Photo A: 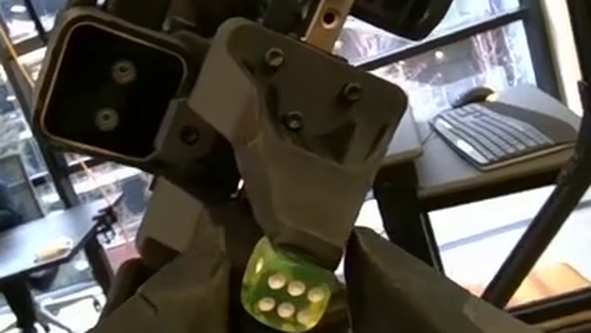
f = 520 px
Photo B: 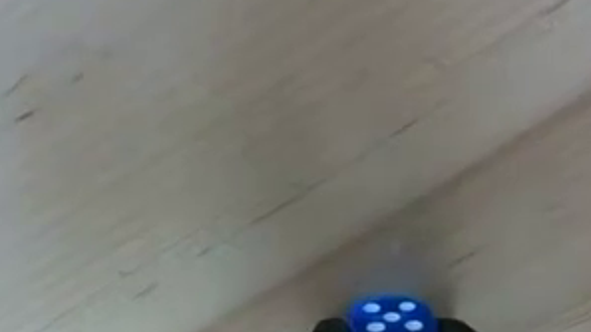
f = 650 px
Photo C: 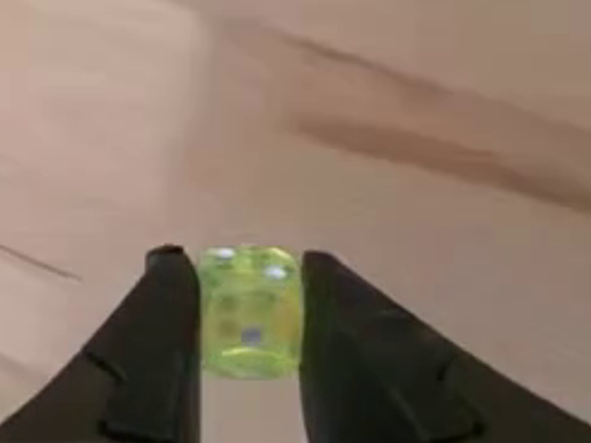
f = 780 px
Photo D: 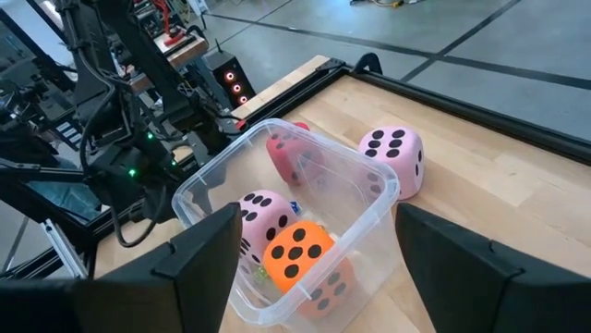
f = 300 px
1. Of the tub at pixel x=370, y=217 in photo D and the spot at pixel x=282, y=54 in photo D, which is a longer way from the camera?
the spot at pixel x=282, y=54 in photo D
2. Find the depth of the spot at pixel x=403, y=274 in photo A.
roughly 0.3 feet
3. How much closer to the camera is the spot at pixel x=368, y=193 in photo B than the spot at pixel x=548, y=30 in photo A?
9.6 feet
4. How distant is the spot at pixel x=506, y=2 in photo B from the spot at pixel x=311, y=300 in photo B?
roughly 0.2 feet
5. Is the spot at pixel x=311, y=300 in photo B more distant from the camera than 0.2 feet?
yep
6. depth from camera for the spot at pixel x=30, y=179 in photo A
roughly 9.9 feet
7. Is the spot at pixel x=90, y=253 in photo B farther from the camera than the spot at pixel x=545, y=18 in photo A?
nope
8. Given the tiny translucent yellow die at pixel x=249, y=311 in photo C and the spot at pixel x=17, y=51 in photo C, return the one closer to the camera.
the tiny translucent yellow die at pixel x=249, y=311 in photo C
